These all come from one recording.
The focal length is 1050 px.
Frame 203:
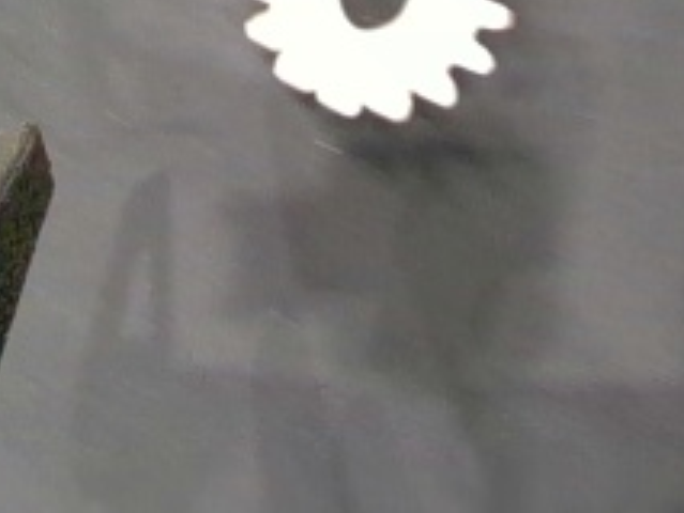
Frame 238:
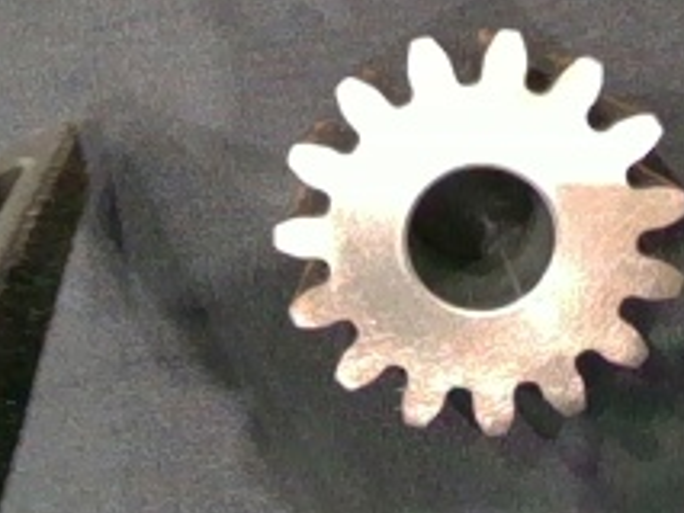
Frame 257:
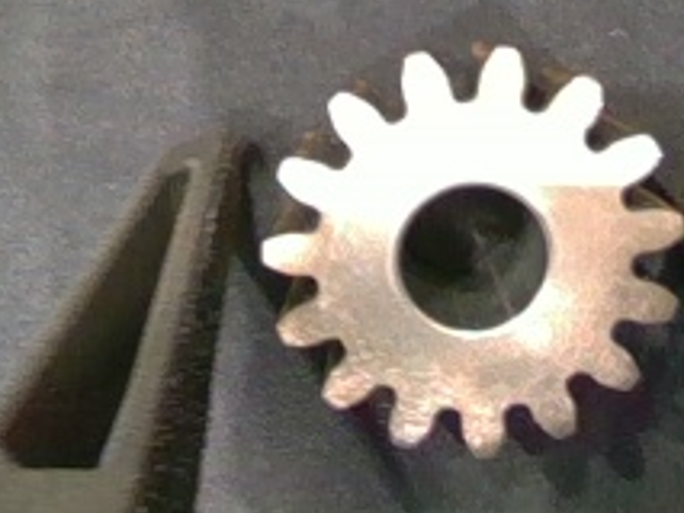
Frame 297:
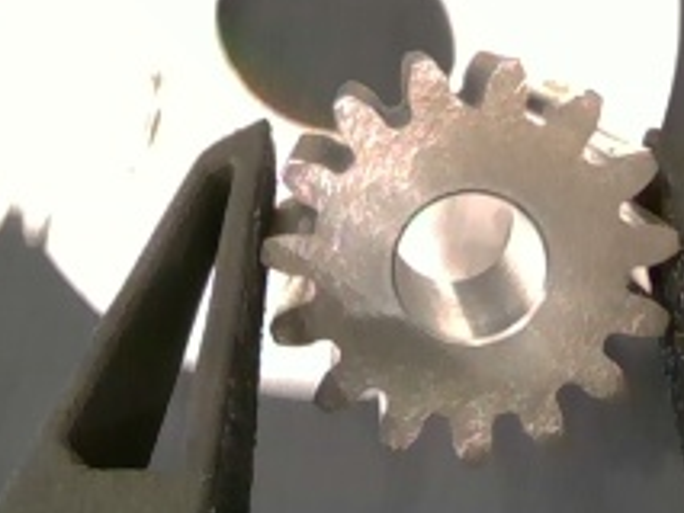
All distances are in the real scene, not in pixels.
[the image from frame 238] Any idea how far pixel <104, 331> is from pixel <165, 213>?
18 mm
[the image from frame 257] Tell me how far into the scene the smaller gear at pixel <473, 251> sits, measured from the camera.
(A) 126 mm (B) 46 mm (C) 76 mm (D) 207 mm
A
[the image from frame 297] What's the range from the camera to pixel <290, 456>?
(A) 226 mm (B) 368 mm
A
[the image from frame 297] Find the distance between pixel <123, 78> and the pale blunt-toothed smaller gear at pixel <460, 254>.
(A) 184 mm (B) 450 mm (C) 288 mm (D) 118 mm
D
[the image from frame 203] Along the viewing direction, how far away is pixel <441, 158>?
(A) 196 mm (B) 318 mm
A
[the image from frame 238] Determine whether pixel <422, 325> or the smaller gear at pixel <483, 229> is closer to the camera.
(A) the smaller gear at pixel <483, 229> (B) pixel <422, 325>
B
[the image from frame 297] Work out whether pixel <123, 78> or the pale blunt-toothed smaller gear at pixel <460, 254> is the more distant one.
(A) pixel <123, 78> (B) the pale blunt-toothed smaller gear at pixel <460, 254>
A
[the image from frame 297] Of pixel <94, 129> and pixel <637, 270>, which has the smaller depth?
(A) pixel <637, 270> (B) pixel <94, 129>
A
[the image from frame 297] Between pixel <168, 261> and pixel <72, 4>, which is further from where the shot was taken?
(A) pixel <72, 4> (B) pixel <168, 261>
A
